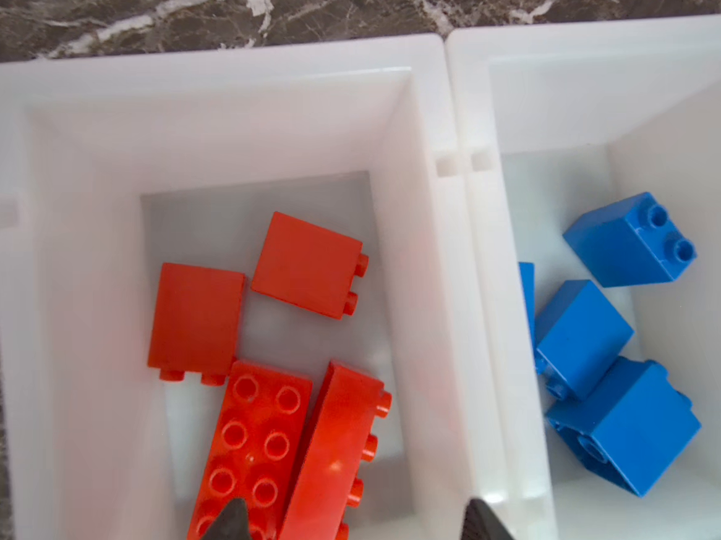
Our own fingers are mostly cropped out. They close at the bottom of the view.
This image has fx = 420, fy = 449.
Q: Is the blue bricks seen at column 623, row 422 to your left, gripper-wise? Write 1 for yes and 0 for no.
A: 0
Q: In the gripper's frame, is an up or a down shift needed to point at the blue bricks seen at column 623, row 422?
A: down
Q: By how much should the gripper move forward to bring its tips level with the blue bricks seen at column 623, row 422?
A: 0.060 m
